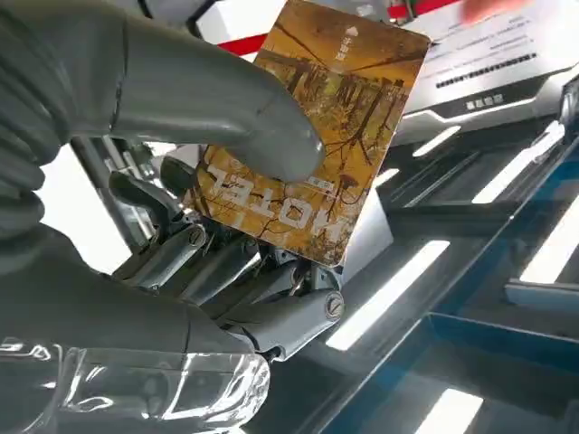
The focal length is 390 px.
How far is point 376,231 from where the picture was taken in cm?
396.4

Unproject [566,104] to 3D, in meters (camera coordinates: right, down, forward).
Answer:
(3.019, -1.229, 4.048)

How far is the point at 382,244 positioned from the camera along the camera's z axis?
4009 mm

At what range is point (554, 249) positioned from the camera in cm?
254.0

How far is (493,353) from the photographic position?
86.13 inches

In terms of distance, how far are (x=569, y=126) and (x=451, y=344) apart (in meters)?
3.303

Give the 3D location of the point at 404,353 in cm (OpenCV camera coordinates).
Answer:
(71.2, 84.6, 235.4)

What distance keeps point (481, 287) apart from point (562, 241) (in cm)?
63.8

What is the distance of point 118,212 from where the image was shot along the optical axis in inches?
122.96

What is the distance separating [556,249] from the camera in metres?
2.532

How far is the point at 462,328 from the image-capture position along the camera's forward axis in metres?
2.298

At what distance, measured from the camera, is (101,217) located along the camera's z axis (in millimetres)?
3013

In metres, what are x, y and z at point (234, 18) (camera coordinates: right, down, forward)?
(-0.426, -1.564, 3.099)

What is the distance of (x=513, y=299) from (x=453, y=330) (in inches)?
17.51

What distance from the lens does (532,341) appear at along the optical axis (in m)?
1.979
